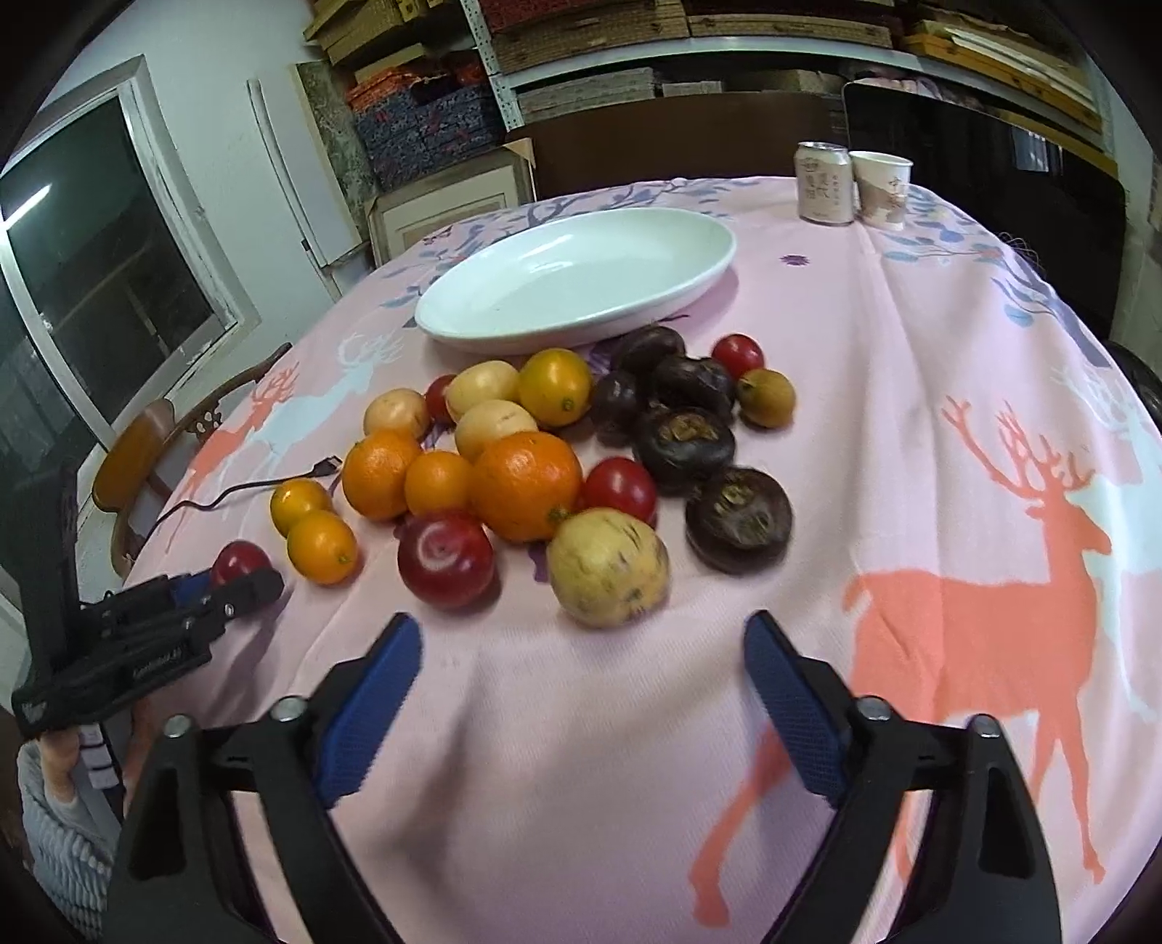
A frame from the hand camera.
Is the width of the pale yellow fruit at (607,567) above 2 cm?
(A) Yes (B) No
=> A
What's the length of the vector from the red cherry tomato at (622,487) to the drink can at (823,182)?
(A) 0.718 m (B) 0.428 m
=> B
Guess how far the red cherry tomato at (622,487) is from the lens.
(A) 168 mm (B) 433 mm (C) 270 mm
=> A
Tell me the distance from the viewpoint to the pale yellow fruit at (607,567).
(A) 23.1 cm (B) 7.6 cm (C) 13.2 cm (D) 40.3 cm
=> C
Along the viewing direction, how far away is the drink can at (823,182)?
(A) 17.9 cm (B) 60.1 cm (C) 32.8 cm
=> C
